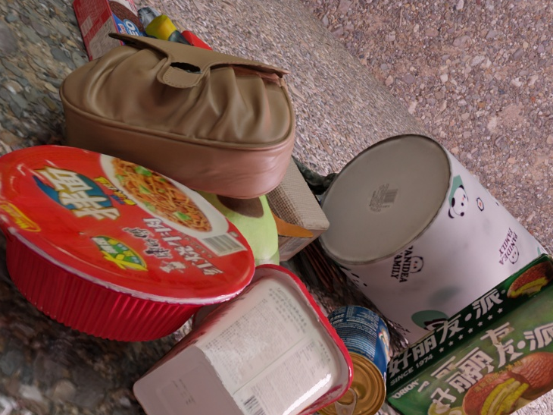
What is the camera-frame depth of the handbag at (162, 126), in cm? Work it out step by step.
Edges: (59, 89), (293, 144)
Actual size parallel to the image plane ≈ 21.3 cm
Size in the image = sqrt((293 - 59)^2 + (144 - 89)^2) = 240 px
Focal length ≈ 700 px
Distance from the camera = focal length * actual size / size in the image = 700 * 21.3 / 240 = 62.1 cm
